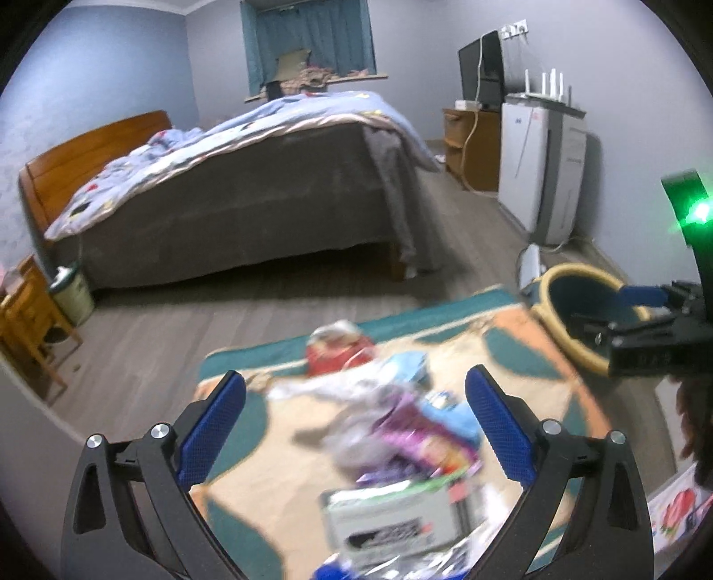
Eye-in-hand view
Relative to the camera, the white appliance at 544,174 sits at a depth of 771 mm.
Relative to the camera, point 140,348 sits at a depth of 729 mm.
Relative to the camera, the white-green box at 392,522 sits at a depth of 170 mm.
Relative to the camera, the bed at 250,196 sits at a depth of 713 mm.
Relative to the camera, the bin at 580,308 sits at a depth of 425 mm.
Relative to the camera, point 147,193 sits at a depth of 712 mm.
